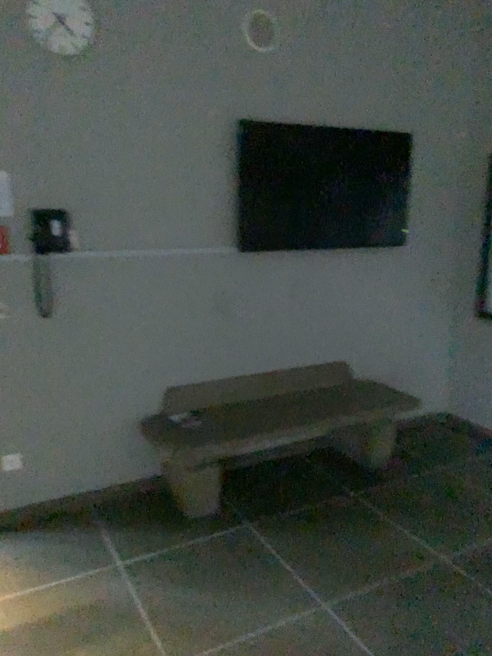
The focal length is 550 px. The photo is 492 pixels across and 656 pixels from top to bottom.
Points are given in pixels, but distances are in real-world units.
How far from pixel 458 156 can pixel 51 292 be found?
115 inches

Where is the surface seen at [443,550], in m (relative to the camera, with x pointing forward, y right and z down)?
(2.71, 0.97, 1.13)

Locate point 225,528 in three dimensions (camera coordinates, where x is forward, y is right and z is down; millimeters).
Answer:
(2895, -102, 1086)

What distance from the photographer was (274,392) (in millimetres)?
3506

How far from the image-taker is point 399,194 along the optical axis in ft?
12.1

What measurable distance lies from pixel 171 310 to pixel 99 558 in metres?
1.34

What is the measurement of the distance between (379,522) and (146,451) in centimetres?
137

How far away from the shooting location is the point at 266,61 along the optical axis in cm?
315

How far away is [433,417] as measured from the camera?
427cm

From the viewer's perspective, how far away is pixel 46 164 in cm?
272

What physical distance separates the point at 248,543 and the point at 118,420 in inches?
39.3

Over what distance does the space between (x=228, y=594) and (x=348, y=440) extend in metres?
1.49

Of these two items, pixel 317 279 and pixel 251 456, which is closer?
pixel 251 456

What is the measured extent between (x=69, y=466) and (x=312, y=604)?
151 centimetres

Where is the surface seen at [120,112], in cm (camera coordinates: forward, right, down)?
(284, -64, -107)

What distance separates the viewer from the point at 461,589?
2.43 metres

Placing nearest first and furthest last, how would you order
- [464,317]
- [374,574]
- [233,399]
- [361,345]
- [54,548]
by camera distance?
1. [374,574]
2. [54,548]
3. [233,399]
4. [361,345]
5. [464,317]

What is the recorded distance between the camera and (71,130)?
9.02ft

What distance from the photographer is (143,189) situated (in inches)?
117

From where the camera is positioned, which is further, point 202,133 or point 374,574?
point 202,133

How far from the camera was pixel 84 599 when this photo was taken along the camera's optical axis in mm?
2377

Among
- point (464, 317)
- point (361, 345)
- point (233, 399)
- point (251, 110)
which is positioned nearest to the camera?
point (251, 110)
